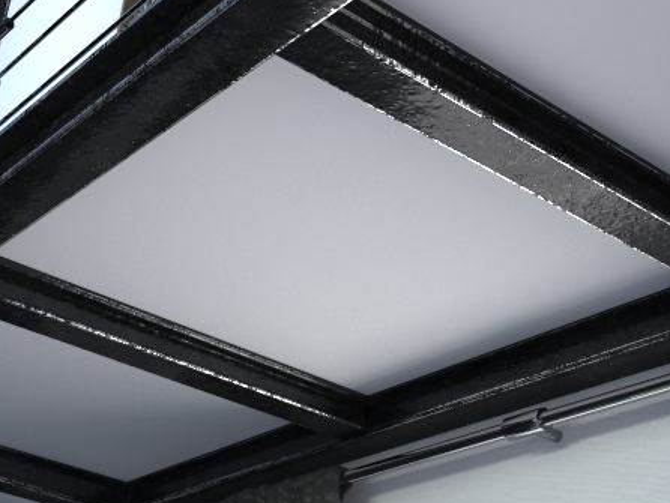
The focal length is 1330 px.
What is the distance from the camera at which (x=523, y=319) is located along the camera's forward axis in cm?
205

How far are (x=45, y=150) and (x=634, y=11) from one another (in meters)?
0.70

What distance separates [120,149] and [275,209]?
0.31 meters

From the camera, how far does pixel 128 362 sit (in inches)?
86.6

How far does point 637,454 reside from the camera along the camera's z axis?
1.95 meters

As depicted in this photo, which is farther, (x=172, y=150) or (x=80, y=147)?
(x=172, y=150)

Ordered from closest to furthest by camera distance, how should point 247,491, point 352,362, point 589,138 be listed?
point 589,138
point 352,362
point 247,491

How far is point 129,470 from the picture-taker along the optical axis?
296cm

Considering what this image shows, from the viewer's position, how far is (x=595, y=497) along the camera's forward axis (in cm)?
199

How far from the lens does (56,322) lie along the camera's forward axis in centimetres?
208

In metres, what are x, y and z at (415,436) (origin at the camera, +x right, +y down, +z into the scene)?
(0.14, 0.33, 2.35)

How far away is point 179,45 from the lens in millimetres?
1373

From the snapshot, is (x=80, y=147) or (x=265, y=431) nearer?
(x=80, y=147)

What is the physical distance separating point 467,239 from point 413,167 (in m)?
0.20

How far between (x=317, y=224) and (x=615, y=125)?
1.54ft

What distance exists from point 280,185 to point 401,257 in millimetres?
243

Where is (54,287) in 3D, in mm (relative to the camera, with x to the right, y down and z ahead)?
(-435, 57, 2094)

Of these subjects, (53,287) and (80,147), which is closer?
(80,147)

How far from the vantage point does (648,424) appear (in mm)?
1956

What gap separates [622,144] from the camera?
1.59 metres

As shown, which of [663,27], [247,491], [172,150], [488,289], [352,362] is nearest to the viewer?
[663,27]

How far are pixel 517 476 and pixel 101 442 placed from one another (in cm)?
103

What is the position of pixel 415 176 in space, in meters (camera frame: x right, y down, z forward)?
(0.10, -0.10, 1.71)
